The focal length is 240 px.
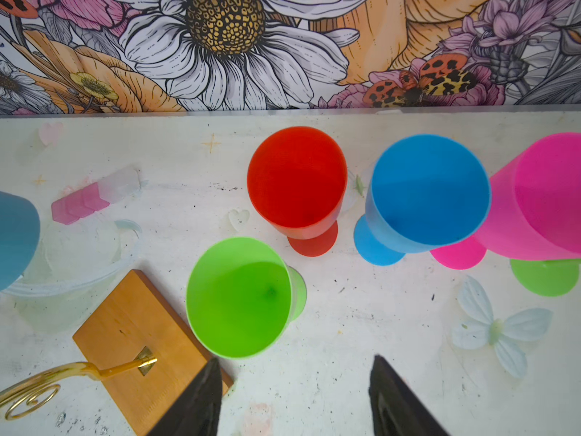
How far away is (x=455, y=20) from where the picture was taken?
28.2 centimetres

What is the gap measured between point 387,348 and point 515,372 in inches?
5.67

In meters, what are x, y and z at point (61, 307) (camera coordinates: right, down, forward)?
(-0.356, 0.130, 0.382)

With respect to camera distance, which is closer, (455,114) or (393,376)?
(393,376)

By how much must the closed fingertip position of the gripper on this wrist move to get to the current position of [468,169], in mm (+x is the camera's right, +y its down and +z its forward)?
(135, -89, 93)

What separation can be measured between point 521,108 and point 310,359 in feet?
1.49

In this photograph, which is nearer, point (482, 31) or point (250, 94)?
point (482, 31)

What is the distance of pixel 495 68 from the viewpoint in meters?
0.33

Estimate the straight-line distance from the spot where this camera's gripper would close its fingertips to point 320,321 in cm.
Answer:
24.0

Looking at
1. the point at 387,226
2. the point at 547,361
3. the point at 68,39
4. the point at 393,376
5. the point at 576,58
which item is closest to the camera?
the point at 393,376

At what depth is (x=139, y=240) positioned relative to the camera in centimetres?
39.0

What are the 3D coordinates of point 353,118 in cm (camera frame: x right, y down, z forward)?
(9.9, -14.4, 38.5)

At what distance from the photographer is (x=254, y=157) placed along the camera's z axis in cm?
20.5

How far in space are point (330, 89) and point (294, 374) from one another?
38.7 centimetres

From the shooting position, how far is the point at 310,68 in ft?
1.17

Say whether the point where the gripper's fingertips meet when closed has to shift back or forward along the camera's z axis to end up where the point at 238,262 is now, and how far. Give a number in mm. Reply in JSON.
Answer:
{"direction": "forward", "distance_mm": 128}

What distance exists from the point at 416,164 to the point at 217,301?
209 mm

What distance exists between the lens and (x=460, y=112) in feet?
1.19

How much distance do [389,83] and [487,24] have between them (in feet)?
0.38

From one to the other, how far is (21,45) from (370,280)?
0.59 metres

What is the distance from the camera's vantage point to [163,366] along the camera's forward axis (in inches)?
12.41

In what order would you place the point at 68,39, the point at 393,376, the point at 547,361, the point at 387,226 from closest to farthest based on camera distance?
the point at 393,376 → the point at 387,226 → the point at 547,361 → the point at 68,39

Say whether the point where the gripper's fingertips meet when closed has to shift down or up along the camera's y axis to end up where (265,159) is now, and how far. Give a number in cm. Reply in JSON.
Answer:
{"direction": "up", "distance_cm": 10.1}

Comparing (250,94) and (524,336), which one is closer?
(524,336)

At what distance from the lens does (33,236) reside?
0.20 m

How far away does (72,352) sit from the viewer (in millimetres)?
361

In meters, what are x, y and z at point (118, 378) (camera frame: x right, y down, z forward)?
(-0.228, 0.199, 0.321)
